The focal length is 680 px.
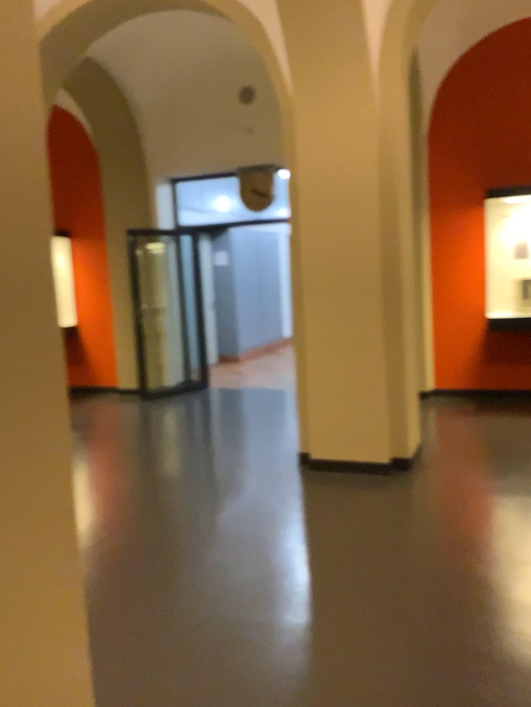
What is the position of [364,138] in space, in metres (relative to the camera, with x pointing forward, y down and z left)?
(4.45, -1.43, -0.66)

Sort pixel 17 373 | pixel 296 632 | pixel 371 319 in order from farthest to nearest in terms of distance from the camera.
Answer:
pixel 371 319 > pixel 296 632 > pixel 17 373

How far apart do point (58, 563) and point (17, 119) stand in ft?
2.21

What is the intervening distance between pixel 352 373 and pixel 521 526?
1521mm

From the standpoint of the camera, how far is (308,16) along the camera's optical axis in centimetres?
418

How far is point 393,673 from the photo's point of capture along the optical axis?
2475 mm

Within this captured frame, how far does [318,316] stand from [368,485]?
118 centimetres

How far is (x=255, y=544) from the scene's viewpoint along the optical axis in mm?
3621

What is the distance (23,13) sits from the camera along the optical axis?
3.23 ft

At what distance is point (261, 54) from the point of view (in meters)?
4.45

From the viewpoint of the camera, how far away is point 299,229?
15.3 ft

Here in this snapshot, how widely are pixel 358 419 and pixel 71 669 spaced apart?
12.5 ft

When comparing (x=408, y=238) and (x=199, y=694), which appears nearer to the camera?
(x=199, y=694)

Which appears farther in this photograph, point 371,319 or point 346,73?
point 371,319

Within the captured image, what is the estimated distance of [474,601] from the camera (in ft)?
9.62

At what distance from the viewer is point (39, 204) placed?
3.31 ft

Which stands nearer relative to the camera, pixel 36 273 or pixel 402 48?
pixel 36 273

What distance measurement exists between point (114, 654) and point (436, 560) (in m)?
1.57

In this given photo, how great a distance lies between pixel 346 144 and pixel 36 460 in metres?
3.87

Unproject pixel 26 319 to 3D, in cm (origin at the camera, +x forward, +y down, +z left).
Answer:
(102, -5, 36)

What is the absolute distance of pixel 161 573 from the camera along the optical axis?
3.37 metres

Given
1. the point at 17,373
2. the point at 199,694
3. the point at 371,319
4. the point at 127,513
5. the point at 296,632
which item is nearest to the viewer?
the point at 17,373

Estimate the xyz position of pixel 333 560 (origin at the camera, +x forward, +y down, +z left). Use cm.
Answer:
(341, 103, -34)
